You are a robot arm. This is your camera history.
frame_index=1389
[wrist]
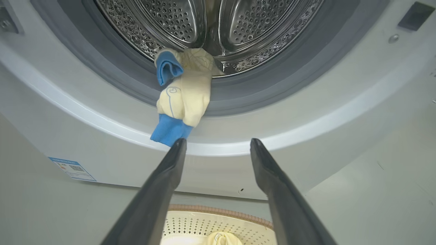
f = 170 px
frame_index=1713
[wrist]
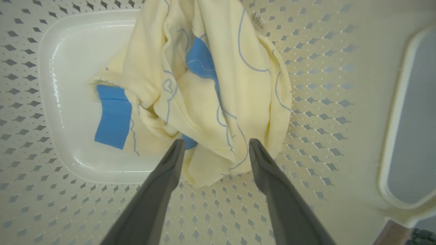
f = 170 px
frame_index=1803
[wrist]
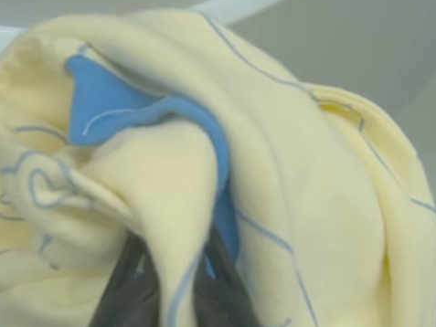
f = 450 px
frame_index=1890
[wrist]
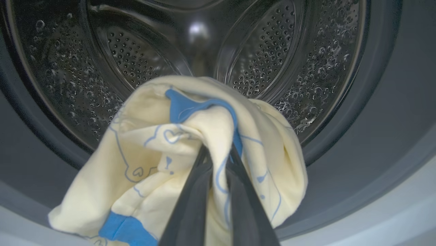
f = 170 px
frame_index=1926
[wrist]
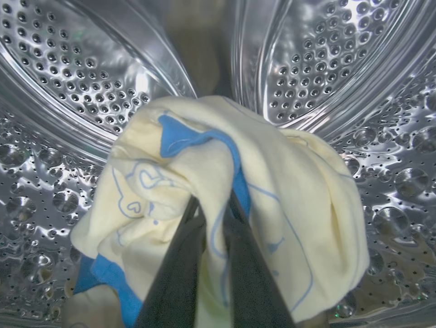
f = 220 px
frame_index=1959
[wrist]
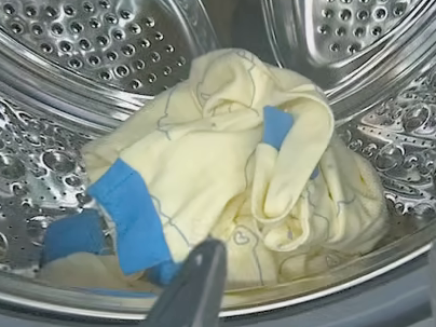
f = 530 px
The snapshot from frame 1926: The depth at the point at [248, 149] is 9.6 cm.
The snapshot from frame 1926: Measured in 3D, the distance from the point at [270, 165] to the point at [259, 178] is 1.0 cm.
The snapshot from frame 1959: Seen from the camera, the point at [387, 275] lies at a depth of 21.9 cm.
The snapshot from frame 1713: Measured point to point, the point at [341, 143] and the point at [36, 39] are 28.6 cm apart.
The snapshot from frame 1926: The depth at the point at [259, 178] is 9.7 cm.
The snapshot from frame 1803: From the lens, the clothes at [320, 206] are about 12.2 cm away.
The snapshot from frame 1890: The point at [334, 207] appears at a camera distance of 13.5 cm.
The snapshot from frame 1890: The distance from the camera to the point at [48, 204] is 13.0 cm.
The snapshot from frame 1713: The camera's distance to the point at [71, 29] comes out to 16.1 cm.
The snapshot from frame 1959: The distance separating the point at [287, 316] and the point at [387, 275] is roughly 4.8 cm.
